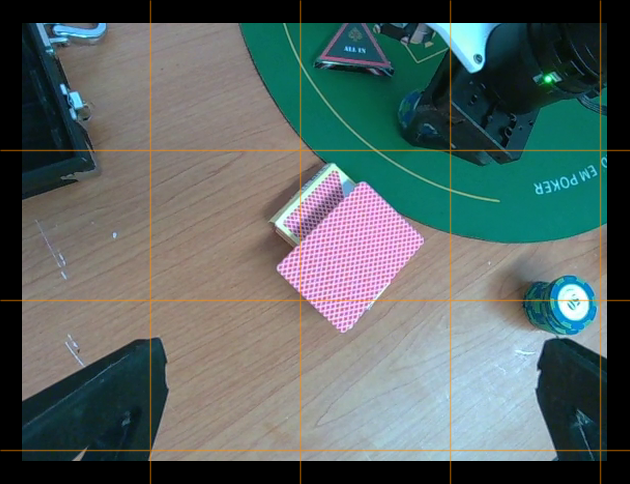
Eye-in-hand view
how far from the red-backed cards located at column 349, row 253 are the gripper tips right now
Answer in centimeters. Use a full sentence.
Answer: The separation between the fingertips and the red-backed cards located at column 349, row 253 measures 18.6 cm.
